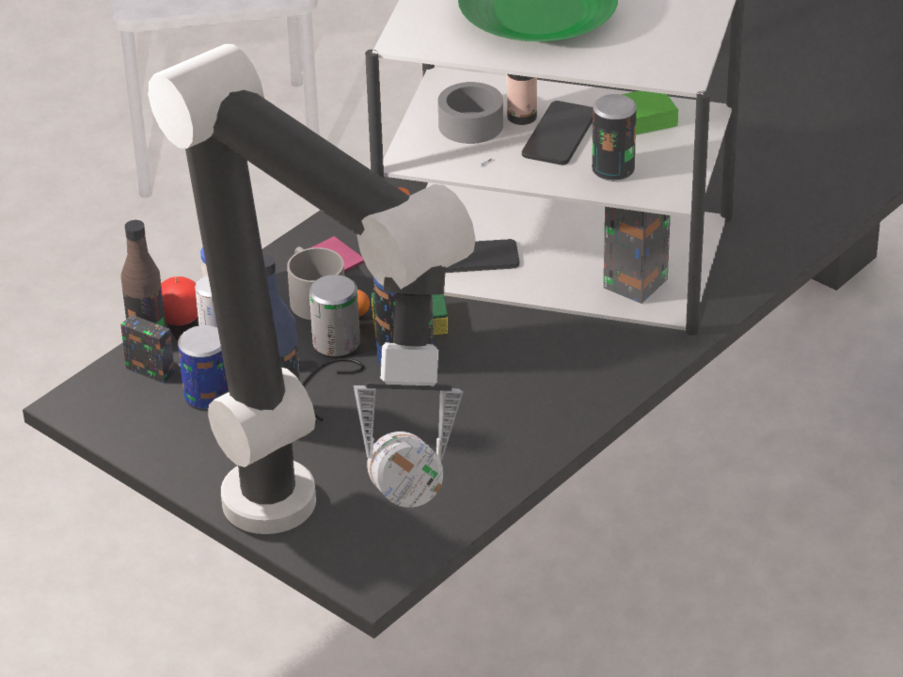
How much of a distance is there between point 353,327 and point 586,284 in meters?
0.40

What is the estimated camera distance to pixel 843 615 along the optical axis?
4.76m

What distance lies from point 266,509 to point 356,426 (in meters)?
0.25

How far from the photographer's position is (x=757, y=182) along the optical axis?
4.40m

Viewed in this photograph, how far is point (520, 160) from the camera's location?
407.9 centimetres

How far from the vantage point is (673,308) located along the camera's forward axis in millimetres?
4133

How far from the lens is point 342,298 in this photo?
4.00 meters

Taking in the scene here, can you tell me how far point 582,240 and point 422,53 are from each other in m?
0.51

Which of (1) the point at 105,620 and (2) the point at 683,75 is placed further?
(1) the point at 105,620

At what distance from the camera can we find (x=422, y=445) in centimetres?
335.1

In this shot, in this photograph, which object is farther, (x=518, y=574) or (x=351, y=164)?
(x=518, y=574)

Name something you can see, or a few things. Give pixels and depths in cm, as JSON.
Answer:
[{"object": "can", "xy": [613, 137], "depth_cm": 397.4}, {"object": "bottle", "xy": [141, 277], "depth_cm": 398.8}]

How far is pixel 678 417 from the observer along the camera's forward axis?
519.5 centimetres

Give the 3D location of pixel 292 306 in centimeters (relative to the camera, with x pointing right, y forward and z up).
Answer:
(-25.2, 415.3, 5.1)

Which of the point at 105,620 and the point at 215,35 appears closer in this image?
the point at 105,620

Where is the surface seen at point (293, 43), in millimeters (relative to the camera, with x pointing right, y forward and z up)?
(-364, 6069, 682)

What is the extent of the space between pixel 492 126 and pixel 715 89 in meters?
0.66

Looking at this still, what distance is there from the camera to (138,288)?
3.99m
